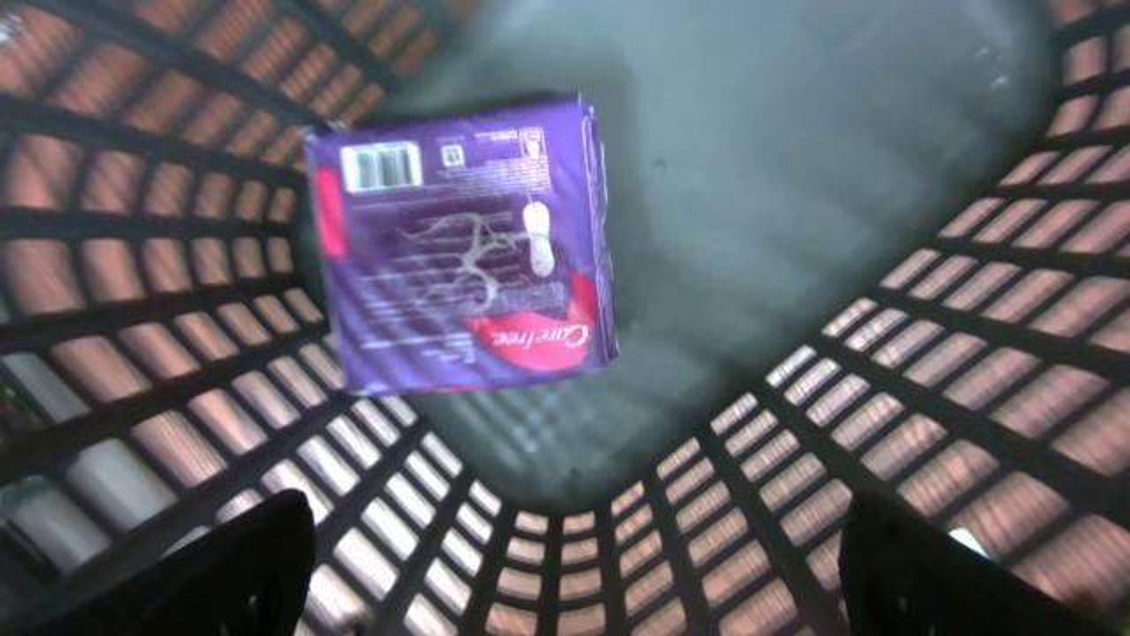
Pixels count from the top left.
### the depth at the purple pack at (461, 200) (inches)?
Approx. 9.6 in

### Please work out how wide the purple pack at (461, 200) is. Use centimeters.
Approx. 12.2 cm

